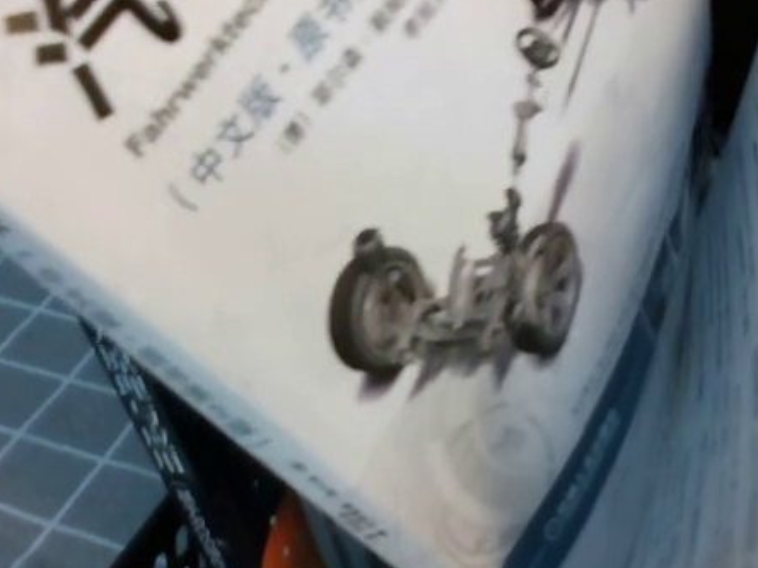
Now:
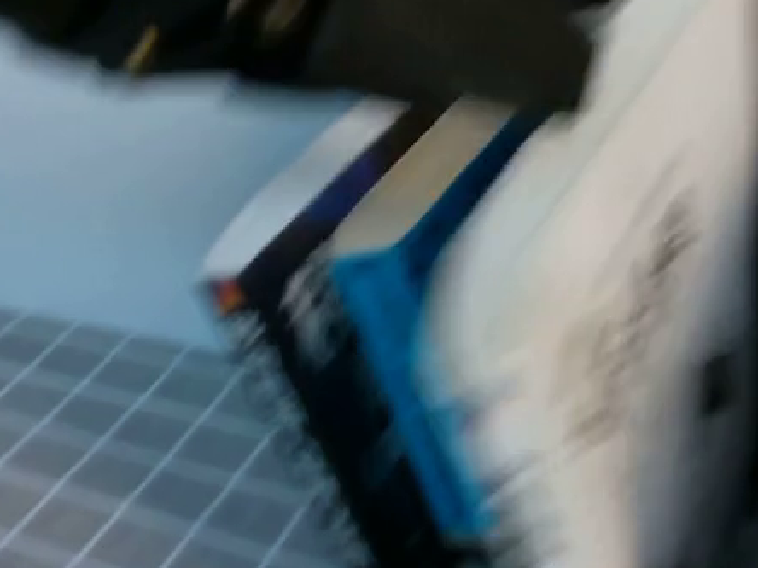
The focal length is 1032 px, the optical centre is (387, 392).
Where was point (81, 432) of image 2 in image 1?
out of view
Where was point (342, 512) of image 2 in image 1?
[147, 417]
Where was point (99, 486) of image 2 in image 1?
out of view
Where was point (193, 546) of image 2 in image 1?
[17, 454]
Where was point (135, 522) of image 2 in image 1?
out of view
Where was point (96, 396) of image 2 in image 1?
out of view
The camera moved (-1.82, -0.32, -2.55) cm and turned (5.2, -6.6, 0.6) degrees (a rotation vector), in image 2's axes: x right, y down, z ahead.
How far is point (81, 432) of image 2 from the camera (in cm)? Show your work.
Match in image 1: out of view, so can't triangulate
Depth by eye ≈ 61.9 cm
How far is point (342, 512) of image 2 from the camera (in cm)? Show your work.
Match in image 1: (147, 417)
Lens distortion: small
Without the rotation = (147, 417) rotated by (-5.2, 6.6, -0.6) degrees = (269, 512)
Shift in x = 269 - 342 = -73 px
Pixels from centre = 269 - 387 = -118 px
Depth = (focal length × move right - pixels from centre × move ahead) / shift = (1032 × (-1.82) - (-118) × (-2.55)) / (-73) = (-1878.24 - 300.9) / (-73) = -2179.14 / (-73) = 29.9 cm
